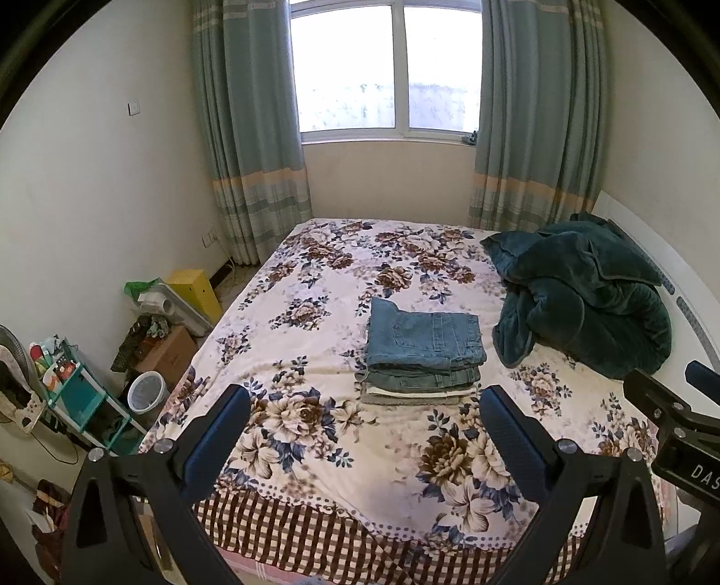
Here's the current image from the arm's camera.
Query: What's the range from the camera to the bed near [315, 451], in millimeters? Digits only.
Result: 630
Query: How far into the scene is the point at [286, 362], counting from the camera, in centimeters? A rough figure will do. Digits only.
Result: 87
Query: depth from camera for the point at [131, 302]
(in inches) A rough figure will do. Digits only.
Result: 49
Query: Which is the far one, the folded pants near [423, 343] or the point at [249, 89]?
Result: point at [249, 89]
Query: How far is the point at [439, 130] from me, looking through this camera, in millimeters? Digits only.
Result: 1583
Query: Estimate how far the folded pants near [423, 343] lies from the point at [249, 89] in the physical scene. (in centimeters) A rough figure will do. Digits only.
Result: 185
